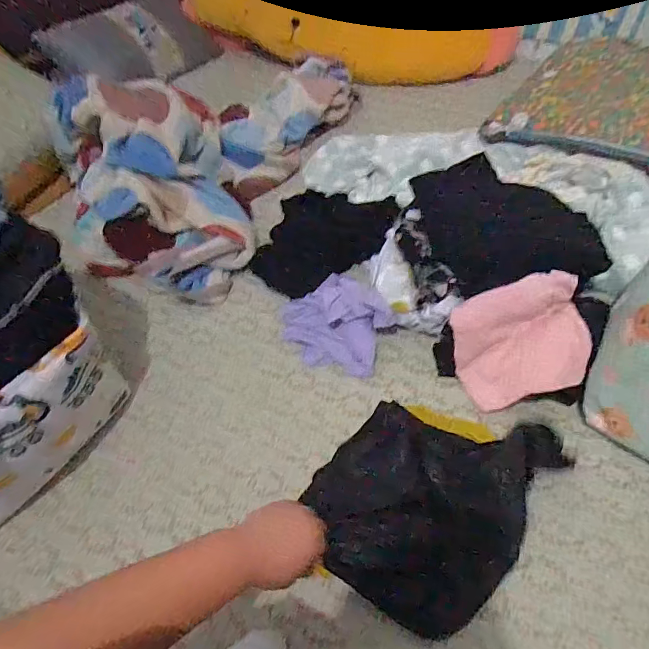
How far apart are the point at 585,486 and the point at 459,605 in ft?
0.79

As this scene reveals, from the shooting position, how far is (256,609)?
0.55 m

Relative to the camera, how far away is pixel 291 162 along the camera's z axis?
1.08 m

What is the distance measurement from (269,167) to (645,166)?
0.78m

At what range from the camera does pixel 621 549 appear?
556 mm

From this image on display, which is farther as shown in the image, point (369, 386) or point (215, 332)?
point (215, 332)

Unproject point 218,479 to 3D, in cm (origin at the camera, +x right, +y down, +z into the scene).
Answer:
(-15.7, 23.0, 65.0)

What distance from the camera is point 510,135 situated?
3.170 ft

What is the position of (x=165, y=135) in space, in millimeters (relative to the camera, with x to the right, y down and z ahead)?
(-316, -376, 870)

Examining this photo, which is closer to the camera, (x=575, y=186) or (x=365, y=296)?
(x=365, y=296)

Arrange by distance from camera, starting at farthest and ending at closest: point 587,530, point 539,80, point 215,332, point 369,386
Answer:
point 539,80 → point 215,332 → point 369,386 → point 587,530

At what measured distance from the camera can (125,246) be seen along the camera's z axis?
903 millimetres

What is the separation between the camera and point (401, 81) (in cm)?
133.0

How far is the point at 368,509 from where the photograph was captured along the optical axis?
60.0cm

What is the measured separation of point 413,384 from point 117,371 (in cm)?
47.3

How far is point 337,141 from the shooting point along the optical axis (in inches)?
42.47

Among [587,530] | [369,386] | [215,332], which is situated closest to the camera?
[587,530]

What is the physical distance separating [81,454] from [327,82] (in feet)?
3.29

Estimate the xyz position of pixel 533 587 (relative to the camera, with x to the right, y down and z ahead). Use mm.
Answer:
(256, 322, 537)

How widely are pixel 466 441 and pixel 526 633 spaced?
22.9 cm

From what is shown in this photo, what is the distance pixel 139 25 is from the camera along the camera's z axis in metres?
1.30

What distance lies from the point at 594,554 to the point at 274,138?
1.03 meters

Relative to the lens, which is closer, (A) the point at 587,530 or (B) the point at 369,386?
(A) the point at 587,530
